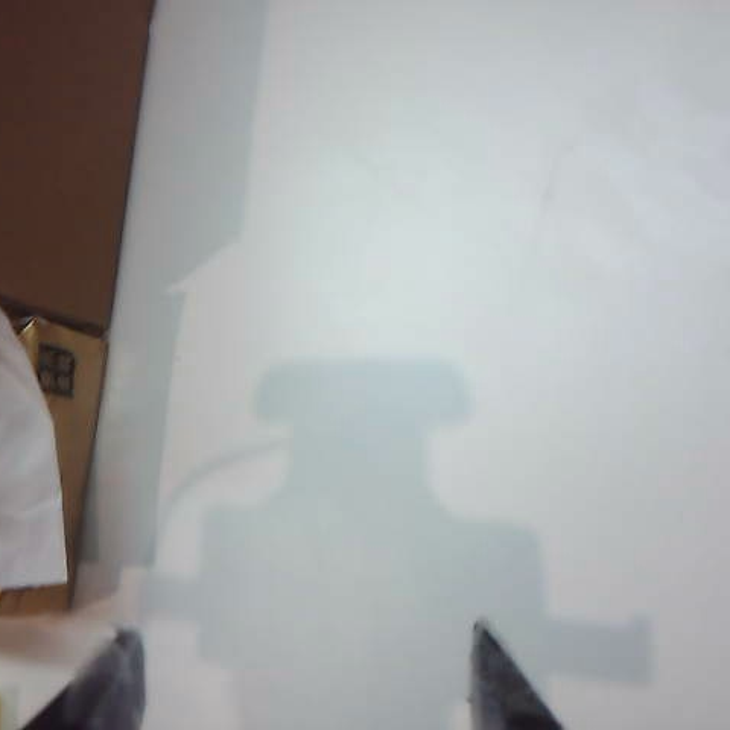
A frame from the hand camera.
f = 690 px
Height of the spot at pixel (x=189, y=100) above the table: 0.0cm
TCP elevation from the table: 16.5cm
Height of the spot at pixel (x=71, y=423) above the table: 2.1cm
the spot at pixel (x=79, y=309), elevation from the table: 2.6cm
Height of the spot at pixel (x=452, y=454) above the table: 0.0cm
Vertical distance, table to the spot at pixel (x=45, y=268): 4.7cm
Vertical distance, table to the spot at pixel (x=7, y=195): 7.1cm
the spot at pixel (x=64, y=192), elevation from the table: 4.4cm
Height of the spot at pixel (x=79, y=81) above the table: 4.6cm
